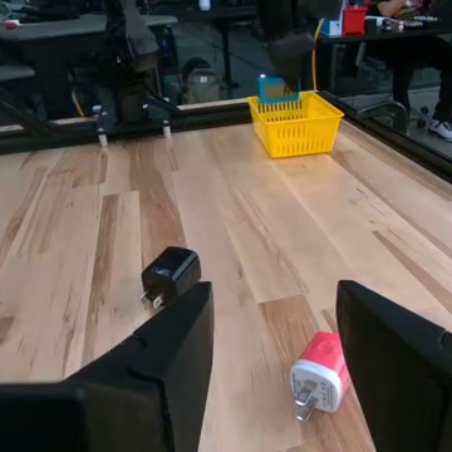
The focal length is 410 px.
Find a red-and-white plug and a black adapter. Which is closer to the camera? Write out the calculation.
Red-and-white plug: pixel (318, 378), depth: about 22.1 cm
Black adapter: pixel (170, 275), depth: about 30.9 cm
Compare the depths: 22.1 < 30.9
Closer to the camera: red-and-white plug
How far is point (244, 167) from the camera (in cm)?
58.5
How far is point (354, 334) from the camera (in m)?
0.092
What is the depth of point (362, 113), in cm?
71.4
